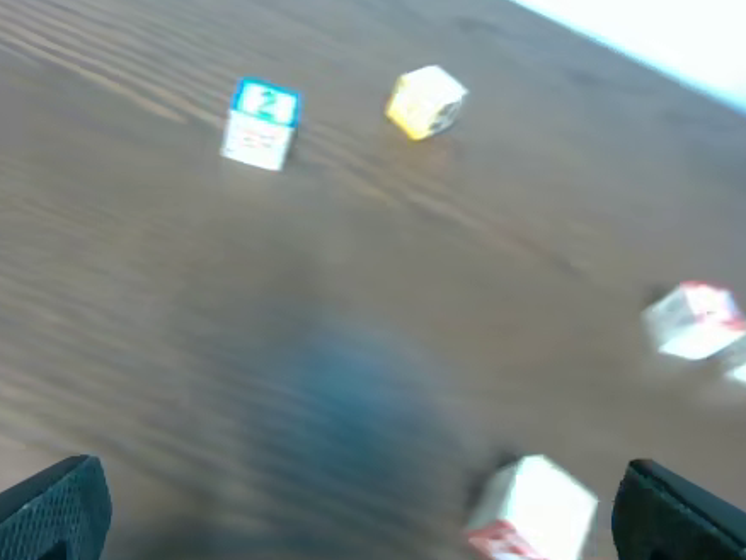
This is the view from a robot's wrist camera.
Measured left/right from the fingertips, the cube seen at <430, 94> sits 0.04 m to the right.
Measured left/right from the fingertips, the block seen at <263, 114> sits 0.05 m to the left.
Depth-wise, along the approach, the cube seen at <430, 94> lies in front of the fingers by 0.28 m.
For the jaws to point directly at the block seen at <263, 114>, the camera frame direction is up.
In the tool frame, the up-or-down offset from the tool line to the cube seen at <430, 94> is 0.03 m up.
